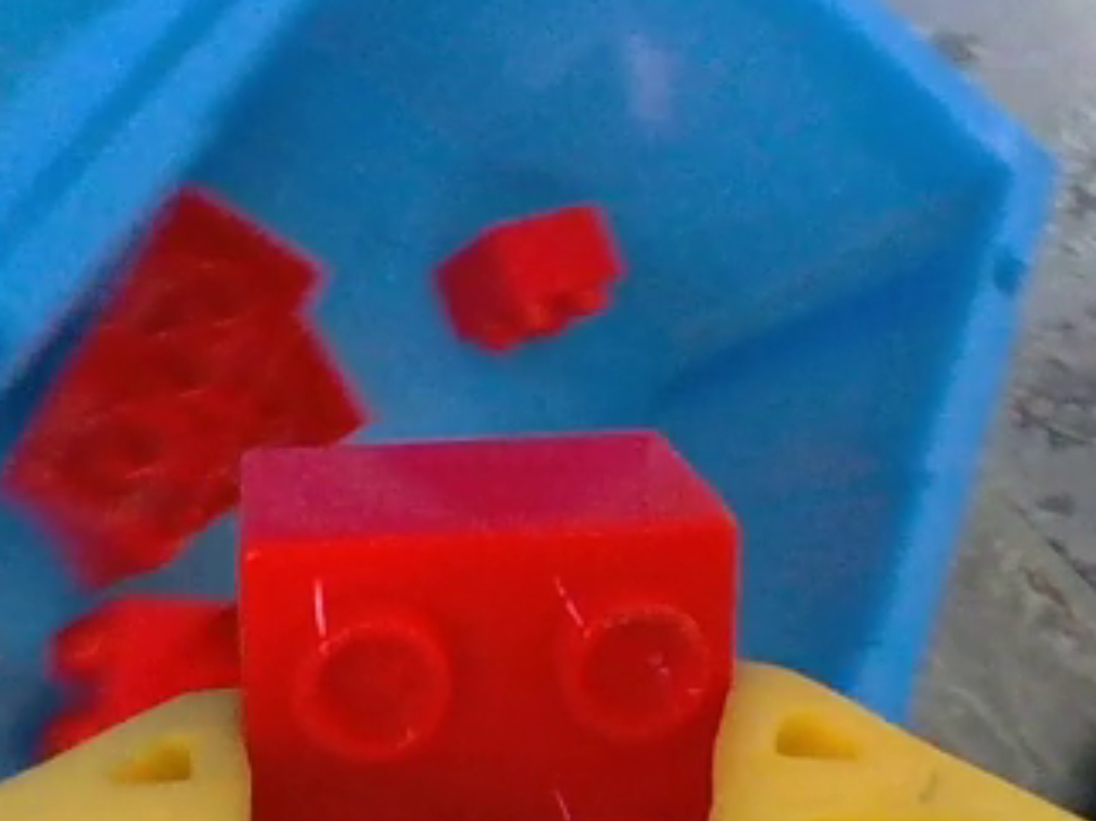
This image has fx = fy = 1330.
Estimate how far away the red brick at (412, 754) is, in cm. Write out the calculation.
Actual size: about 2.8 cm
Endpoints: (249, 754), (714, 754)
Size in the image = 714 - 249 = 465 px
Depth = focal length * actual size / size in the image = 1330 * 2.8 / 465 = 8.0 cm
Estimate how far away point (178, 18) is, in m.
0.189
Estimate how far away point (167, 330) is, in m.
0.247
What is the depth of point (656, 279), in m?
0.342
